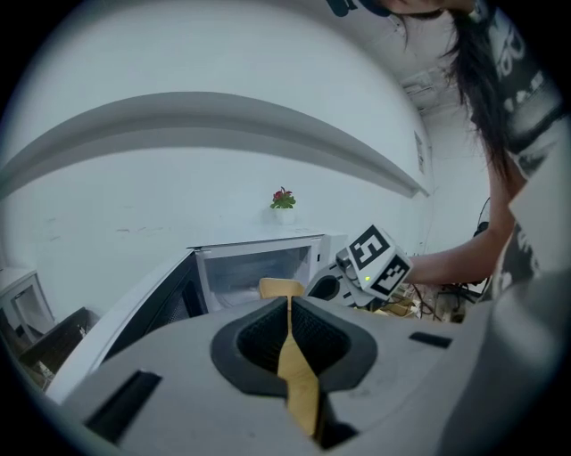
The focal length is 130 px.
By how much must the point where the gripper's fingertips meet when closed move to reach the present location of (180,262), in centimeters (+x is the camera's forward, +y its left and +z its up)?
(6.0, 16.9, 0.1)

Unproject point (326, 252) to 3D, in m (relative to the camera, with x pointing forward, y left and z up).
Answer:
(0.390, -0.120, -0.075)

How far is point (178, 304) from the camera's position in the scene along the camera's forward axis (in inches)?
6.24

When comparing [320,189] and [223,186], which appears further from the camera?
[320,189]

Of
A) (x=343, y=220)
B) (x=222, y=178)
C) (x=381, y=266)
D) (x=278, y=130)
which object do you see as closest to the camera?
(x=381, y=266)

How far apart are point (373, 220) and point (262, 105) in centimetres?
113.4

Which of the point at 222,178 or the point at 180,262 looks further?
the point at 222,178

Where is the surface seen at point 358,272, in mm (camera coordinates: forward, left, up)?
(161, -94, -60)

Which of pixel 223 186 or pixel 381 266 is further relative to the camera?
pixel 223 186

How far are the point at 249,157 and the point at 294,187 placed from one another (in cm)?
27.3

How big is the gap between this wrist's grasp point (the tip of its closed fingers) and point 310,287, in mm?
145

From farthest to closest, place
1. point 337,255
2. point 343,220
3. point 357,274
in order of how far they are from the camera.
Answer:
point 343,220 > point 337,255 > point 357,274

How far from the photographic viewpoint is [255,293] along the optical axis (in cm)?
41.9

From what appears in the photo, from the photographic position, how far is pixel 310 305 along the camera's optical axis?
0.09 m

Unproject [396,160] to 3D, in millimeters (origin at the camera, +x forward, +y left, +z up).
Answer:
(892, -936, 574)

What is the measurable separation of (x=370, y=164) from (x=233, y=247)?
3.957 ft

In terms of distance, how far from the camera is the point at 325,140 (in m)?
0.70

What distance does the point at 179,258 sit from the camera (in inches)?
7.11

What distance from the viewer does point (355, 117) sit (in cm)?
63.7

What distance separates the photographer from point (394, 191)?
3.908 ft

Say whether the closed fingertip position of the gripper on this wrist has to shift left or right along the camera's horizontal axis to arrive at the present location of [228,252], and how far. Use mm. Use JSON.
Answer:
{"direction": "left", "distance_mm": 134}

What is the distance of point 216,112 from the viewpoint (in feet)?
1.45

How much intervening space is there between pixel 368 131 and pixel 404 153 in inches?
27.40

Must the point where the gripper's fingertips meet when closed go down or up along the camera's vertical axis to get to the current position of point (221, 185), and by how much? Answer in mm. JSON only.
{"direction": "up", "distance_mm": 237}

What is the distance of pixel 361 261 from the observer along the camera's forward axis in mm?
165

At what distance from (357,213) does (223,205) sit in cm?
89.0

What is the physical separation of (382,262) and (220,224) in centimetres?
58.6
